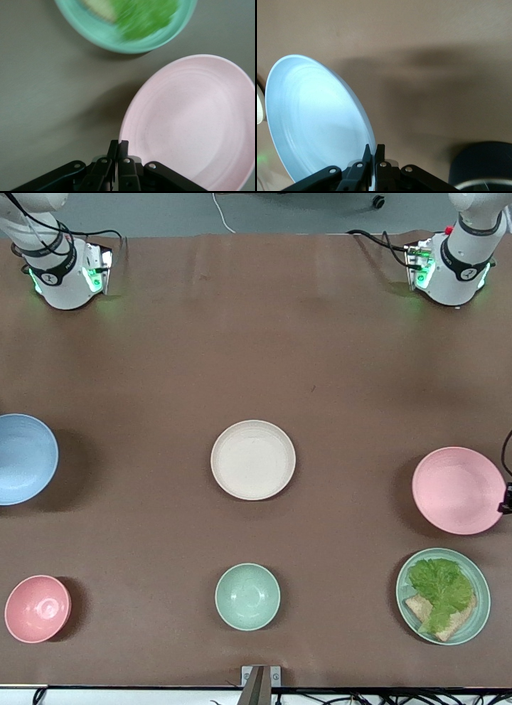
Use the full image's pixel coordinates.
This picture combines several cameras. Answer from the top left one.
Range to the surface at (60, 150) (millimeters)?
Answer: That's 226 mm.
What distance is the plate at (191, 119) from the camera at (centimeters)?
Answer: Somewhere near 18.9 cm.
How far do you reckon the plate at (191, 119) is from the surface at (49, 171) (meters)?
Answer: My estimate is 0.214 m.
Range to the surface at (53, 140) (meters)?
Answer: I'd estimate 0.223 m.
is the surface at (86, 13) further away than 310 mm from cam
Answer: No
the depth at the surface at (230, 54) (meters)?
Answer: Close to 0.284 m.
